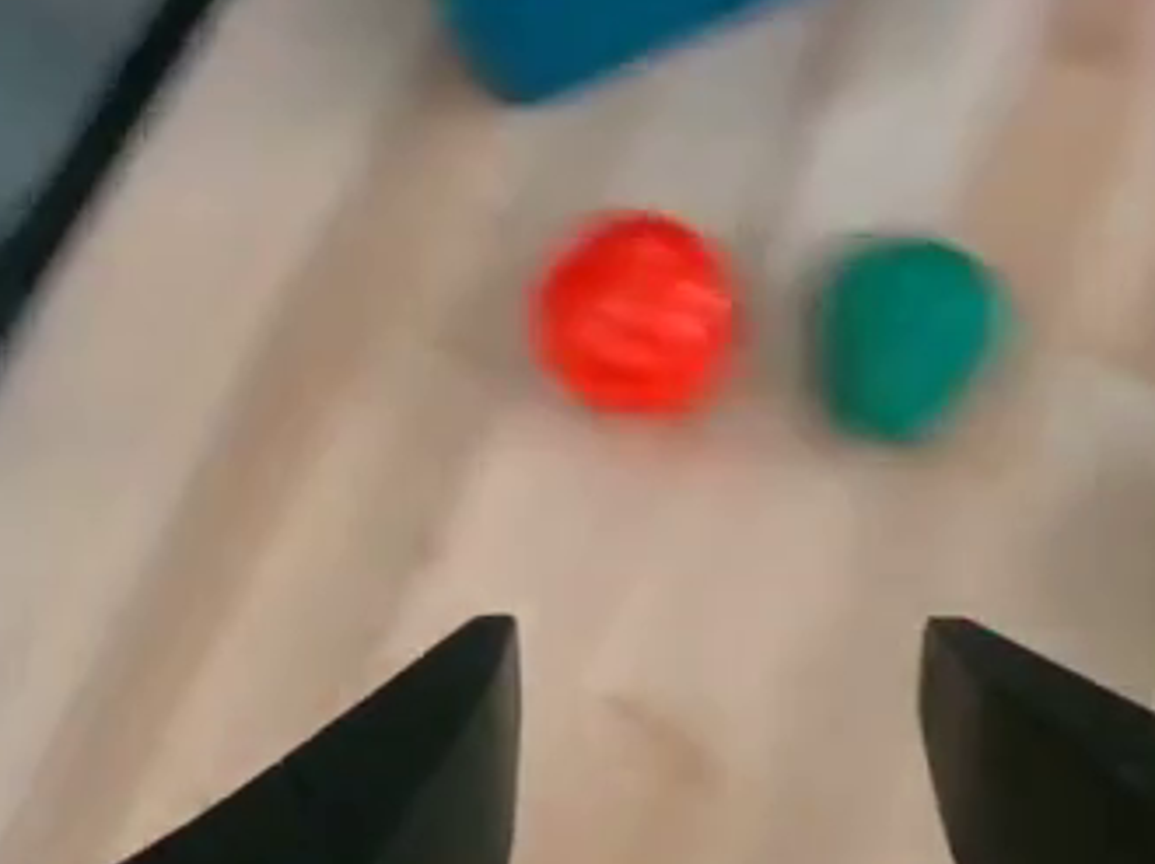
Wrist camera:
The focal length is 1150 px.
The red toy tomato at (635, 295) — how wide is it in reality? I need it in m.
Approx. 0.051 m.
